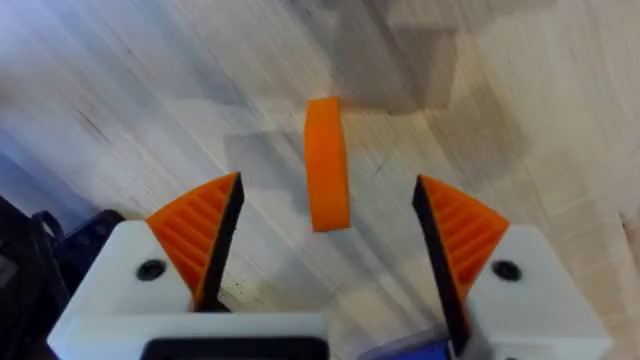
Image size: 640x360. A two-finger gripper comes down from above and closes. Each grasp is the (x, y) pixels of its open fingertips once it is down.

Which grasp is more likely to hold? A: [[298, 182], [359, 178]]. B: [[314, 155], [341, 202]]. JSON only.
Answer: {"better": "A", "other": "slips"}

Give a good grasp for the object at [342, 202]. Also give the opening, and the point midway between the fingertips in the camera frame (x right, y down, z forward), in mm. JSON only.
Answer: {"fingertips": [[289, 170], [364, 160]], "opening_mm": 42, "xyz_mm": [1, -5, 203]}

